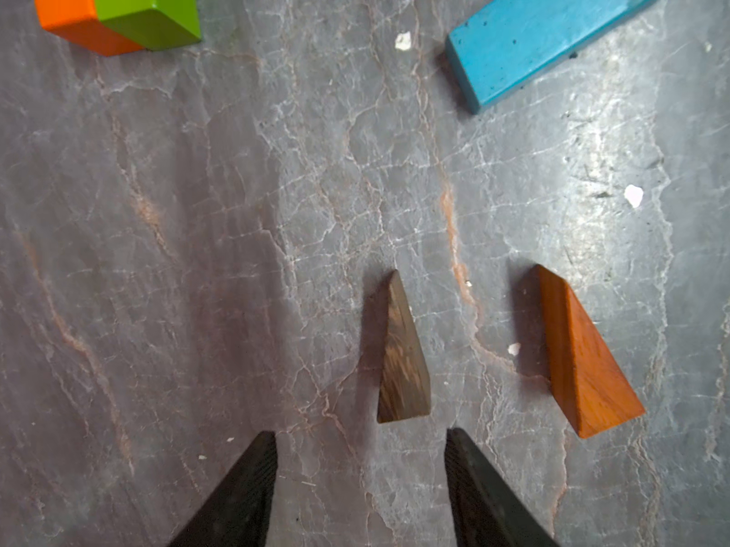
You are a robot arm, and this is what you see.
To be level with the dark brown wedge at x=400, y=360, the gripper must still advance 4.1 centimeters.
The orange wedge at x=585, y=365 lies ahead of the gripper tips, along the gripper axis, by 2.9 centimeters.
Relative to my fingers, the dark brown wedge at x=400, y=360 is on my right.
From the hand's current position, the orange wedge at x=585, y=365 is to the right.
